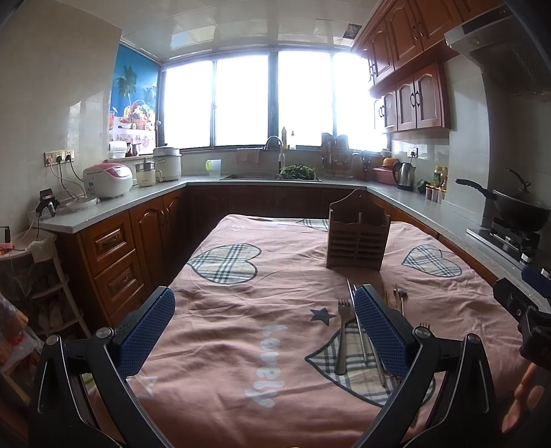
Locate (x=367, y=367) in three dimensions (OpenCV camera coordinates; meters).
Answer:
(0.129, 0.195, 0.232)

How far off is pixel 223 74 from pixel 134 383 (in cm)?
264.1

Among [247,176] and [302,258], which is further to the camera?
[247,176]

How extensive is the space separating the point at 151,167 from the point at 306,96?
1691mm

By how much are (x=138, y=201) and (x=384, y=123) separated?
6.540 ft

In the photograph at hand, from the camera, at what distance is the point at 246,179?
164.1 cm

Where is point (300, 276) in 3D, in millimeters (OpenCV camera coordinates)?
(54, 114, 463)

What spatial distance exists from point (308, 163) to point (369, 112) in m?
0.89

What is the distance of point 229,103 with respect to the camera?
2091 millimetres

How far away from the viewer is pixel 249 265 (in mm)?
497

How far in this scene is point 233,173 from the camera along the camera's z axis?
6.877 feet

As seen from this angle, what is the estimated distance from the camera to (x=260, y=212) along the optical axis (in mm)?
1648

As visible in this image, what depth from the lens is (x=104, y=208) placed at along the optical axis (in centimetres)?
81.7

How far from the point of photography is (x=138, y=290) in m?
1.04

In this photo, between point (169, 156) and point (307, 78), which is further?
point (307, 78)

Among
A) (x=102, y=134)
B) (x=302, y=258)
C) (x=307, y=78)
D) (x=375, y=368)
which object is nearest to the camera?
(x=375, y=368)

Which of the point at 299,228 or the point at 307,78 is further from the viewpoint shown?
the point at 307,78

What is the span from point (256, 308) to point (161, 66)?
9.419ft

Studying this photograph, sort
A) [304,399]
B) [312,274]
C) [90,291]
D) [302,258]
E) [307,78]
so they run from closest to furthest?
[304,399] → [312,274] → [302,258] → [90,291] → [307,78]

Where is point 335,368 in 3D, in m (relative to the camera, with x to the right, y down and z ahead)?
(0.083, 0.192, 0.236)

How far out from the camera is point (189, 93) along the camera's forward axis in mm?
2046

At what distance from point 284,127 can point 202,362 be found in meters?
2.05

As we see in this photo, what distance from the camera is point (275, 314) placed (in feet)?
1.11
